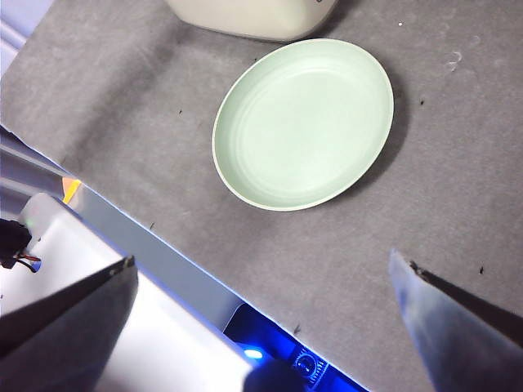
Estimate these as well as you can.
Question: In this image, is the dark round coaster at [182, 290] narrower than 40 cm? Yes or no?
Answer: no dark round coaster visible

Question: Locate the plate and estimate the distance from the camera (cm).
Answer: [302, 122], 40.1 cm

